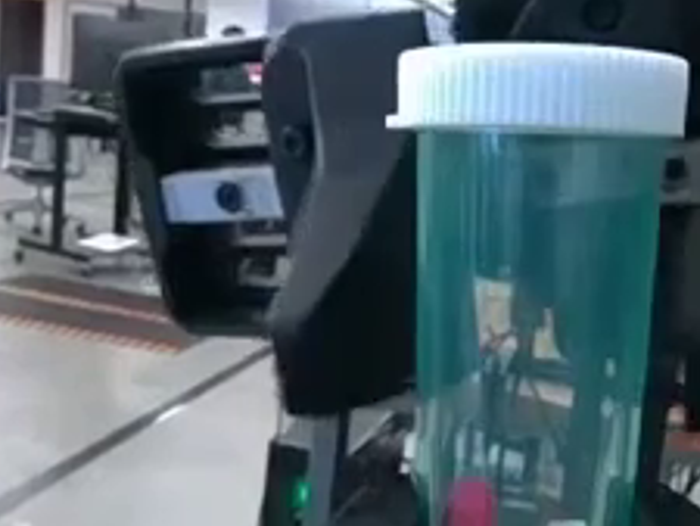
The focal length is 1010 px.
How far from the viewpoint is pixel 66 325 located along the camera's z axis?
14.847ft

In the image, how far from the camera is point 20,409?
352.5 centimetres

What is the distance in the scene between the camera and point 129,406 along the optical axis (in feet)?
11.978

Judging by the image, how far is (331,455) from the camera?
67.79 inches

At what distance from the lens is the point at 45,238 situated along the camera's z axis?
18.570ft

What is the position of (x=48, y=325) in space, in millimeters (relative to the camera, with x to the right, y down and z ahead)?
(-1296, 278, 4495)

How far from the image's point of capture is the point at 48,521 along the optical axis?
2.740 meters

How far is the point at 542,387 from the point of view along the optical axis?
0.089 meters

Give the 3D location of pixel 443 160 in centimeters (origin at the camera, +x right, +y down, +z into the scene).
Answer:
(0.9, -0.9, 9.2)

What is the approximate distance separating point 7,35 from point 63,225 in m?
1.070

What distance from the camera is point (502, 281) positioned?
89mm

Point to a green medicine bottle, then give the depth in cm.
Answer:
(530,378), 8.9 cm

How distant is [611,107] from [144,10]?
5754 mm

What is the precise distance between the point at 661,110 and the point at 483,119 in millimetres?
16
